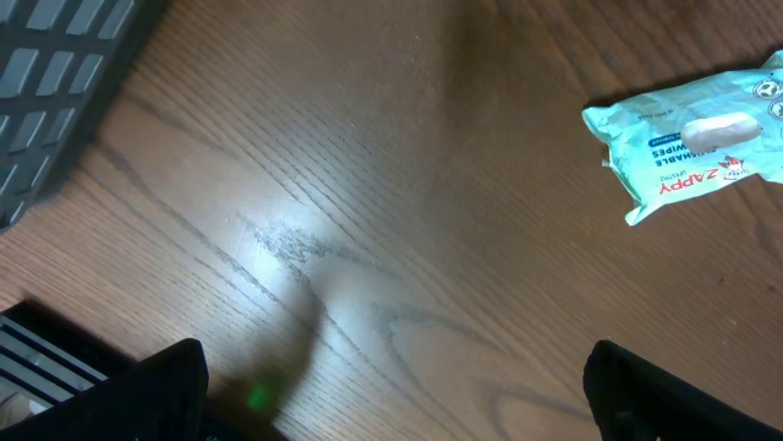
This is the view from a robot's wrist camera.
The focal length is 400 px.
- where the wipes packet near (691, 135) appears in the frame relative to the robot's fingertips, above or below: Above
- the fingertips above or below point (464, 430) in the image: Above
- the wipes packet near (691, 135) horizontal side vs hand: Right
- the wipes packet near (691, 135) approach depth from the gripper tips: 16.7 centimeters
